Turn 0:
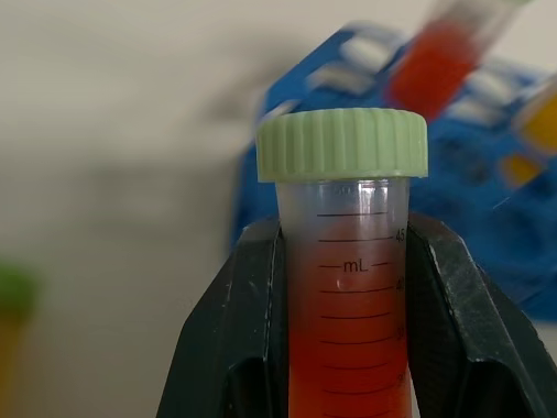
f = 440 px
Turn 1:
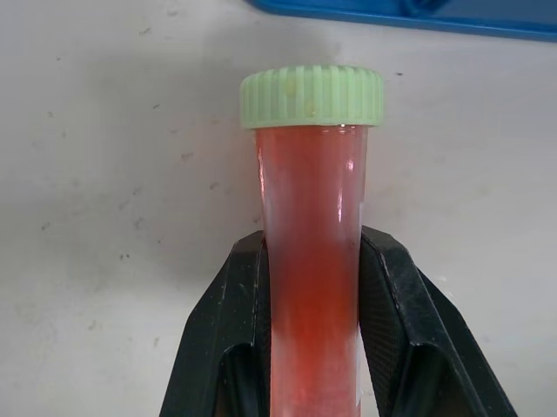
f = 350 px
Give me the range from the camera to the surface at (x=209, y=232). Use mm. About 109mm from the camera.
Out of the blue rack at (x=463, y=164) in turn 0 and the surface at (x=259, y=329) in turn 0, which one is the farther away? That's the blue rack at (x=463, y=164) in turn 0.
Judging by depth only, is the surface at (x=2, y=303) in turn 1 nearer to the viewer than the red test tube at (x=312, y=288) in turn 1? no
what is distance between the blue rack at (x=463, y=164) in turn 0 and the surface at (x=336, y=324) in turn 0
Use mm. About 133mm apart.
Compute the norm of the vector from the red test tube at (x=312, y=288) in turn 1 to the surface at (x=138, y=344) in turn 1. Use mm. 70mm
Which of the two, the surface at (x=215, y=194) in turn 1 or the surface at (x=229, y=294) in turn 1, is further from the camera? The surface at (x=215, y=194) in turn 1, I'd say.
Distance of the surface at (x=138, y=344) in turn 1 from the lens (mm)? Depth: 115mm.
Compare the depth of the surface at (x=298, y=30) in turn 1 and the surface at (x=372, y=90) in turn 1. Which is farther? Probably the surface at (x=298, y=30) in turn 1.
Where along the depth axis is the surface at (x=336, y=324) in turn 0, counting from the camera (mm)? It's roughly 80mm from the lens.
